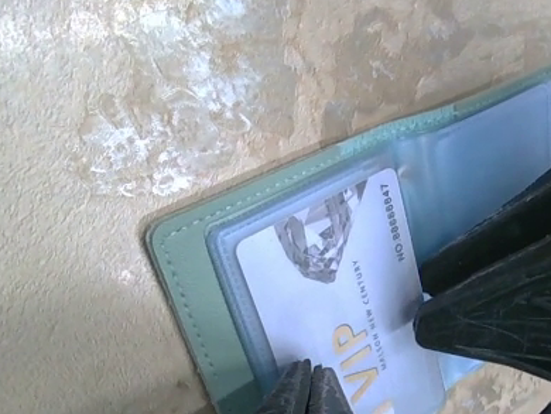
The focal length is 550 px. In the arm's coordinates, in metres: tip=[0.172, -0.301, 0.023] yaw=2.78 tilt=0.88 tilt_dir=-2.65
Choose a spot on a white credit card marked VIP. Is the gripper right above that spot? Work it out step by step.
White credit card marked VIP: pixel (329, 273)
Spot straight below the gripper: (283, 362)
Error right in the picture: about 0.009 m
Error up in the picture: about 0.026 m
Picture right, in the arm's axes = (cos(yaw), sin(yaw)) = (cos(2.78), sin(2.78)) = (-0.935, 0.354)
Picture up, in the arm's axes = (-sin(yaw), cos(yaw)) = (-0.354, -0.935)
Move = error right * picture right + error up * picture up = 0.009 * (-0.935, 0.354) + 0.026 * (-0.354, -0.935) = (-0.018, -0.021) m
Target = tip + move = (0.172, -0.301) + (-0.018, -0.021) = (0.154, -0.322) m
Length of the move = sqrt((-0.018)^2 + (-0.021)^2) = 0.028 m
Lined up (within 0.02 m)? 0.028 >= 0.02, so no
